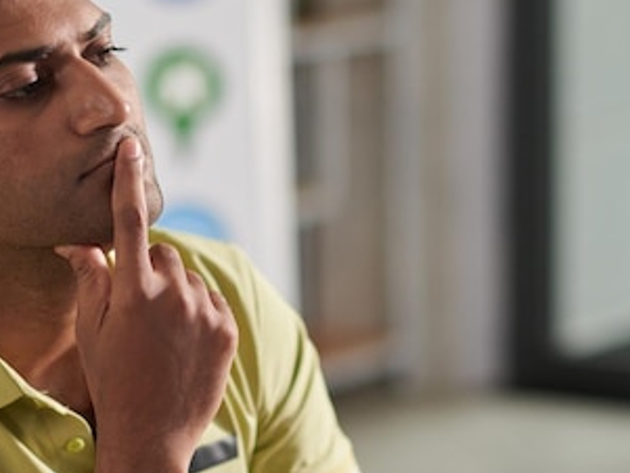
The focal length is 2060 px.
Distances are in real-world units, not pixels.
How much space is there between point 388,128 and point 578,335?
0.64 meters

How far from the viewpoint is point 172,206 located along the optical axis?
3776mm

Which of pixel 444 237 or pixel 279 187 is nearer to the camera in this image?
pixel 279 187

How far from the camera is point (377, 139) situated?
4646mm

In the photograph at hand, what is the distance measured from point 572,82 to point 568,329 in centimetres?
56

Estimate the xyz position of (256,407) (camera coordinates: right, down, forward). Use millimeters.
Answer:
(-45, 132, 1593)

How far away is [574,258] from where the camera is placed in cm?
466

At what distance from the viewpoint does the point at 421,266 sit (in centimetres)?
466

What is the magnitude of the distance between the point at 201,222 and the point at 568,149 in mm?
1119

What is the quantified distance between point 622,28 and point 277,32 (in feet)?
3.04

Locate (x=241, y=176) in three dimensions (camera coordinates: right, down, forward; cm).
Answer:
(-14, -11, 383)

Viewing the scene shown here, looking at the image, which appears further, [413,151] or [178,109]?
[413,151]

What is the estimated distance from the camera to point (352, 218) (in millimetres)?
4676

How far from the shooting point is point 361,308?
4.71 meters

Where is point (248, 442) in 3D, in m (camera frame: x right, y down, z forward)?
(-0.05, 0.16, 1.58)

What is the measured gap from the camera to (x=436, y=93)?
459cm

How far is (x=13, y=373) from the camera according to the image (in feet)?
4.73

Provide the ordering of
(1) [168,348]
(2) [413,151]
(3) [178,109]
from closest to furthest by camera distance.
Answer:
(1) [168,348], (3) [178,109], (2) [413,151]

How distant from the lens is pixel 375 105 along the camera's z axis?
4.63 m

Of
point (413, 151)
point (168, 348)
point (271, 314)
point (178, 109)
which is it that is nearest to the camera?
point (168, 348)

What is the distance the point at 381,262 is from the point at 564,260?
41 centimetres

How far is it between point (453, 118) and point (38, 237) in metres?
3.19

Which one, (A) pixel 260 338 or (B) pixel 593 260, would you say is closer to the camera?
(A) pixel 260 338
